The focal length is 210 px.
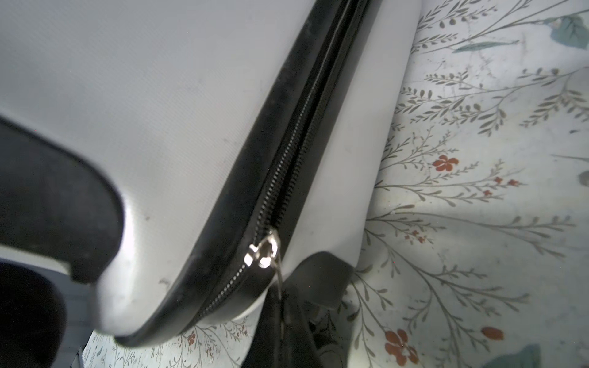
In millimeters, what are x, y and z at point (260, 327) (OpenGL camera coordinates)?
(-8, -46, -68)

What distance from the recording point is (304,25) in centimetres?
9.8

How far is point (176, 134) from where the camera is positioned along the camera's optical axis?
2.62 inches

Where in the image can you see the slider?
(264, 251)

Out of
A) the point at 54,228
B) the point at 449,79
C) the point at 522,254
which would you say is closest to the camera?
the point at 54,228

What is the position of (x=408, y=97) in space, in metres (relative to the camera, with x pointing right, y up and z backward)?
(0.126, 0.077, -0.208)

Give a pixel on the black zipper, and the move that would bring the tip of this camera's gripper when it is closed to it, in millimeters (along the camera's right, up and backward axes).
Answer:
(296,143), offset (7, 66, 0)

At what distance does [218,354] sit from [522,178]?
0.306 meters

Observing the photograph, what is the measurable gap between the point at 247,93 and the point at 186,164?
0.034m

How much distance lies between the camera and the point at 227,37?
3.02 inches

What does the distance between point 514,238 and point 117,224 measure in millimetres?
194

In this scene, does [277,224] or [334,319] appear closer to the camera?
[277,224]

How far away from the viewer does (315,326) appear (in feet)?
0.571

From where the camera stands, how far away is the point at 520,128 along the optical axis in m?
0.140

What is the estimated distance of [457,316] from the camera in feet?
0.399

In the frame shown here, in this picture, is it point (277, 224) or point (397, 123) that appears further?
point (397, 123)

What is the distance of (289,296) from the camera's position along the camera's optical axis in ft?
0.275

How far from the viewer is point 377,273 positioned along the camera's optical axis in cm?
16.0

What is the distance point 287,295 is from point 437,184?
0.472 ft
